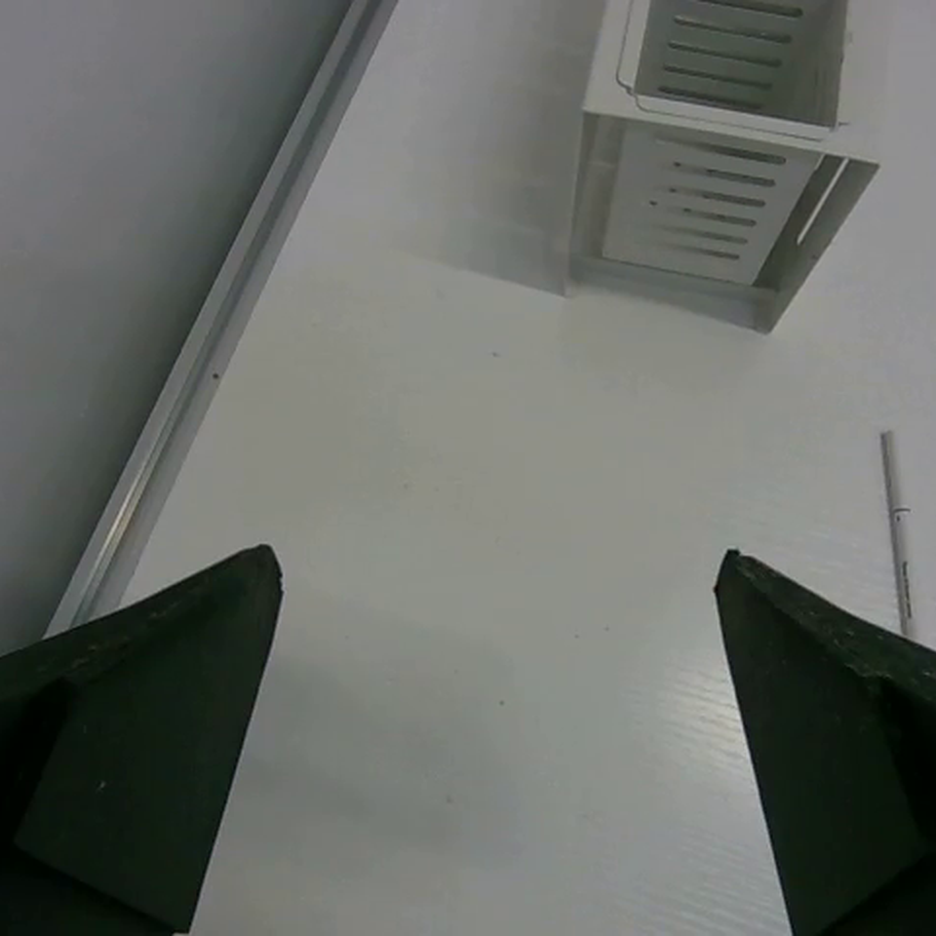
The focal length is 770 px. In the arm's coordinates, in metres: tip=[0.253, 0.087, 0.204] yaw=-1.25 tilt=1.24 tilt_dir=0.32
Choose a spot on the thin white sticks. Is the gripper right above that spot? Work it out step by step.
Thin white sticks: pixel (899, 537)
Where the gripper would land: (519, 676)
Offset right in the picture ≈ 0.176 m
Offset up in the picture ≈ 0.060 m
Picture right, in the arm's axes = (cos(yaw), sin(yaw)) = (cos(-1.25), sin(-1.25)) = (0.315, -0.949)
Picture up, in the arm's axes = (-sin(yaw), cos(yaw)) = (0.949, 0.315)
Move = offset right · picture right + offset up · picture up = 0.176 · (0.315, -0.949) + 0.060 · (0.949, 0.315) = (0.112, -0.148) m
Target = tip + move = (0.253, 0.087) + (0.112, -0.148) = (0.365, -0.061) m
Distance to move = √(0.112² + (-0.148)²) = 0.186 m
Lined up (within 0.02 m)? 0.186 ≥ 0.02, so no
